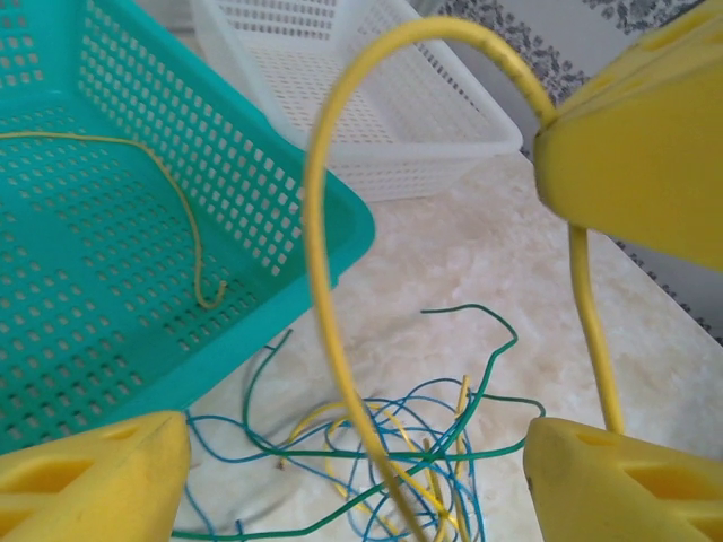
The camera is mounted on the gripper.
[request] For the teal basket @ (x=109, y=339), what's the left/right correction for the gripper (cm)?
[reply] The off-center distance of the teal basket @ (x=109, y=339) from the gripper centerline is 16.0 cm left.
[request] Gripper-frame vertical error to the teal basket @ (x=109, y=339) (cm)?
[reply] The up/down offset of the teal basket @ (x=109, y=339) from the tool axis, in gripper coordinates, is 9.0 cm down.
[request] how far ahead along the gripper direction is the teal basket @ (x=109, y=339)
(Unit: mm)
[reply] The fingertips would draw level with the teal basket @ (x=109, y=339) after a forward move of 166 mm.
